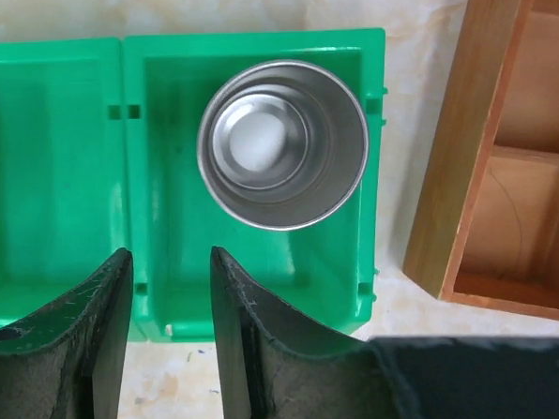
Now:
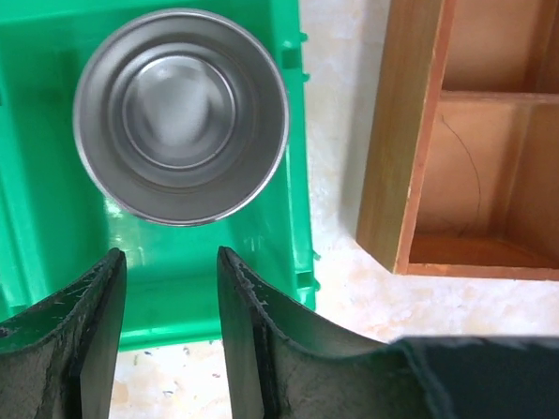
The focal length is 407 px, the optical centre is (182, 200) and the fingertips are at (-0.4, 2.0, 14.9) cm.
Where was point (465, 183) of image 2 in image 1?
[508, 231]
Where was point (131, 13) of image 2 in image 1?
[250, 60]
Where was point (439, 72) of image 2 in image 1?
[492, 130]
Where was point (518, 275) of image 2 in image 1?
[554, 315]
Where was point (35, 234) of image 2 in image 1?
[147, 229]
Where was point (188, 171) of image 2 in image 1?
[262, 192]
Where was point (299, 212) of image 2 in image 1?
[365, 232]
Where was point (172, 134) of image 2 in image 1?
[251, 160]
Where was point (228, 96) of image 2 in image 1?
[303, 133]
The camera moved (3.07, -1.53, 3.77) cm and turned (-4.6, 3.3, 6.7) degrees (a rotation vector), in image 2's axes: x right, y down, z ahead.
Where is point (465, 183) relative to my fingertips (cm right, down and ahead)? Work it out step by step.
In image 1: (508, 231)
Lens distortion: small, but the shift is too small to rely on once the turn is undone
Estimated depth ≈ 23.6 cm
Right of the camera ≈ 16.7 cm
Down from the camera ≈ -1.0 cm
Offset = (right, down, depth) - fingertips = (16.7, -1.0, 23.6) - (-0.4, 2.0, 14.9) = (17.1, -3.0, 8.7) cm
Would closing now pinch that exact spot? no
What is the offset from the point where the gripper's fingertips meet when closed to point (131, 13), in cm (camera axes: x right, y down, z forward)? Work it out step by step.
In image 1: (250, 60)
Lens distortion: small
Without the rotation = (250, 60) rotated by (4.6, -3.3, -6.7) degrees = (209, 18)
Disparity in x = 209 - 131 = 78 px
Pixels from centre = 209 - 182 = 27 px
Depth = (focal length * move right - pixels from centre * move ahead) / disparity = (407 * 3.07 - 27 * 3.77) / 78 = (1249.49 - 101.79) / 78 = 1147.7 / 78 = 14.7 cm
Right of the camera = (x - centre x) * depth / focal length = (131 - 182) * 14.7 / 407 = -1.8 cm
Down from the camera = (y - centre y) * depth / focal length = (13 - 200) * 14.7 / 407 = -6.8 cm
Offset = (right, down, depth) - fingertips = (-1.8, -6.8, 14.7) - (-0.4, 2.0, 14.9) = (-1.4, -8.8, -0.2) cm
Would closing now pinch that exact spot? no
